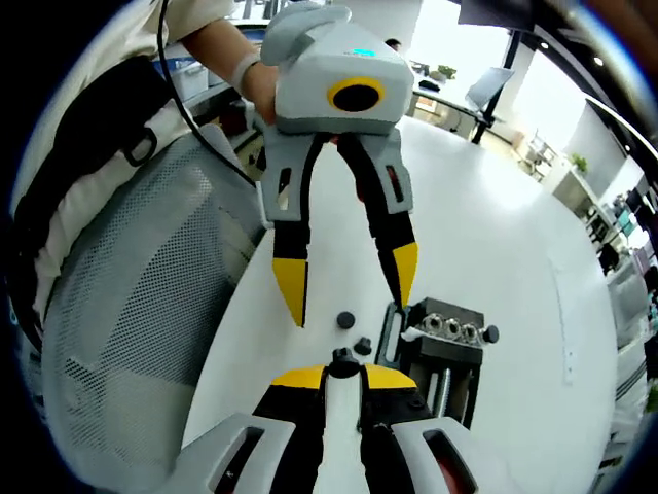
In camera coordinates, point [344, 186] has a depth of 0.35 metres.
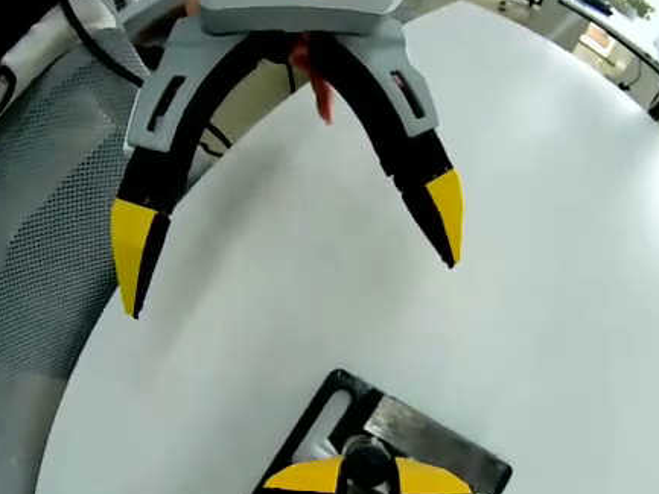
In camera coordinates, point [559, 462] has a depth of 0.15 metres.
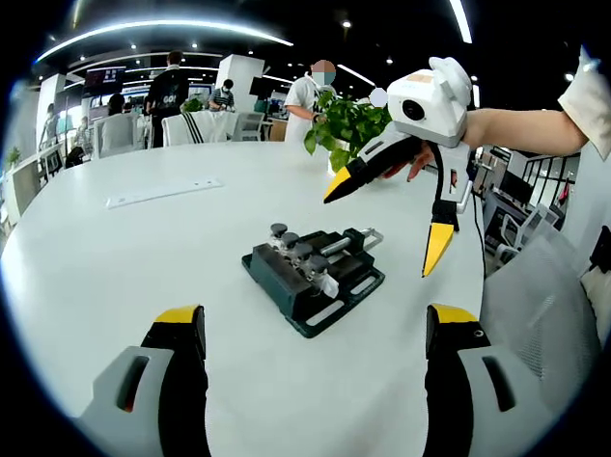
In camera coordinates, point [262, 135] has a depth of 2.85 metres.
